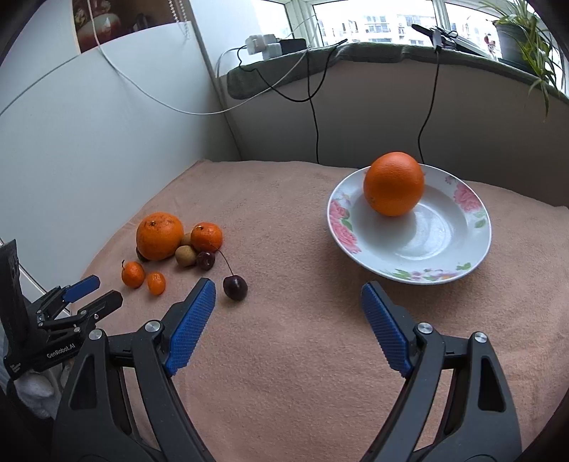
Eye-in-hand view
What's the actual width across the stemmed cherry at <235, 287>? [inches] 0.9 in
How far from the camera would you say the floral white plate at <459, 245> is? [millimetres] 163 mm
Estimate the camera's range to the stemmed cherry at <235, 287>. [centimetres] 19.5 cm
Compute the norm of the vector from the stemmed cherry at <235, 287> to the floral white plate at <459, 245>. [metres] 0.220 m
